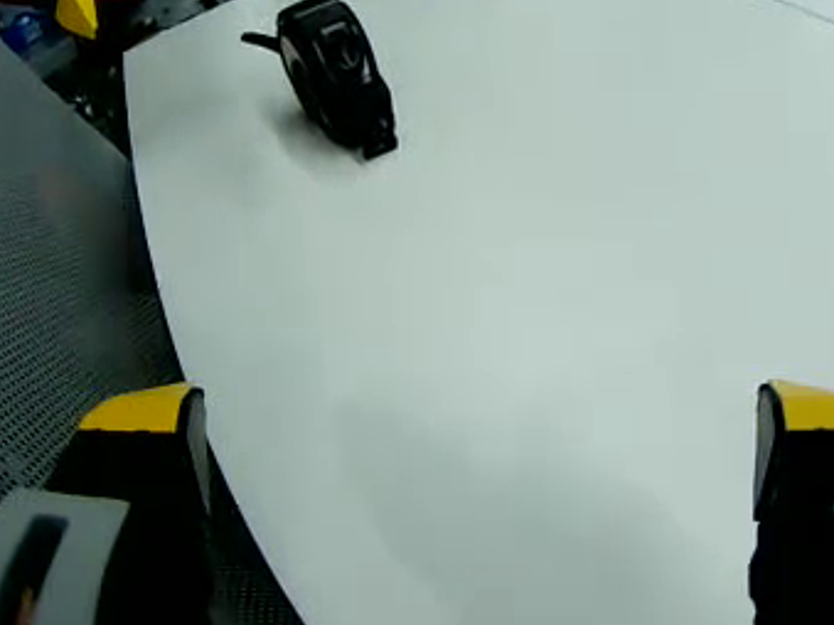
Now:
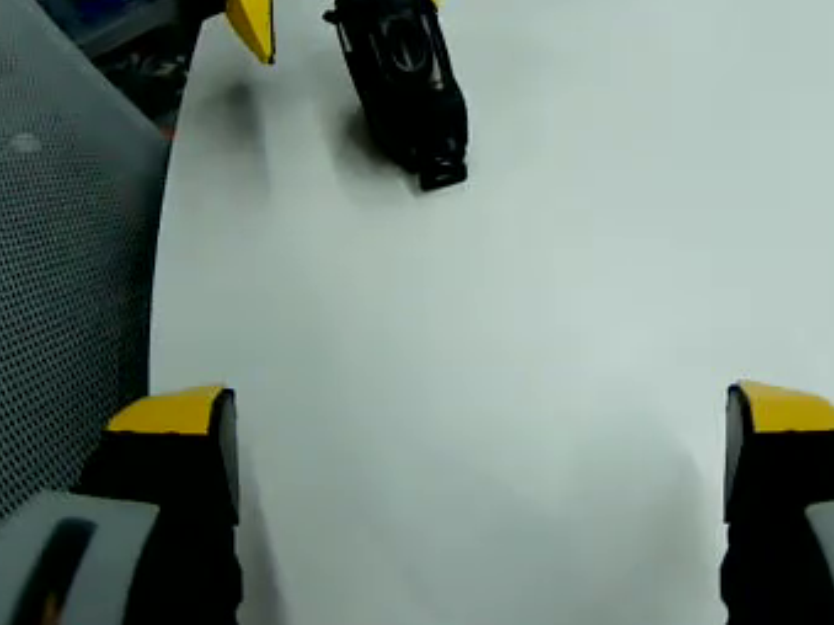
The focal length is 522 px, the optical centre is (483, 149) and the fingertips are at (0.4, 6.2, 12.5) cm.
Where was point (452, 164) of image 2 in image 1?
[385, 136]
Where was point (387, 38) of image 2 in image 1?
[329, 44]
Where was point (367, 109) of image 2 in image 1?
[307, 103]
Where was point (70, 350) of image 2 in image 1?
[78, 352]
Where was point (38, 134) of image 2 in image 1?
[18, 161]
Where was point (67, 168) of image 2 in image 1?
[48, 189]
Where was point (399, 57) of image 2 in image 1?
[341, 59]
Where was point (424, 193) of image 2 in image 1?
[366, 161]
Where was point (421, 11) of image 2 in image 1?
[350, 21]
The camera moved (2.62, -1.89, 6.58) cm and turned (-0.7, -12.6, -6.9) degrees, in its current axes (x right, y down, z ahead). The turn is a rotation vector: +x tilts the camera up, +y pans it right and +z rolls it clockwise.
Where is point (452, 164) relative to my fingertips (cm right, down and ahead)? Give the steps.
Match in image 1: (385, 136)
Lens distortion: small
Without the rotation = (385, 136) rotated by (0.7, 12.6, 6.9) degrees = (503, 125)
Disparity in x = 503 - 452 = 51 px
Pixels from centre = 503 - 483 = 20 px
Depth = (focal length * move right - pixels from centre * move ahead) / disparity = (522 * 2.62 - 20 * 6.58) / 51 = (1367.64 - 131.6) / 51 = 1236.04 / 51 = 24.2 cm
Right of the camera = (x - centre x) * depth / focal length = (452 - 483) * 24.2 / 522 = -1.4 cm
Down from the camera = (y - centre y) * depth / focal length = (164 - 149) * 24.2 / 522 = 0.7 cm
From the fingertips = (right, down, depth) - fingertips = (-1.4, 0.7, 24.2) - (0.4, 6.2, 12.5) = (-1.8, -5.5, 11.7) cm
Would closing now pinch that exact spot? no
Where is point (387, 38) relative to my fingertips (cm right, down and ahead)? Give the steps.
Match in image 1: (329, 44)
Lens distortion: too large to triangulate
Depth by eye ~ 23.1 cm
Right of the camera ~ -4.4 cm
Down from the camera ~ -5.1 cm
From the fingertips = (right, down, depth) - fingertips = (-4.4, -5.1, 23.1) - (0.4, 6.2, 12.5) = (-4.8, -11.3, 10.6) cm
Would closing now pinch that exact spot? no
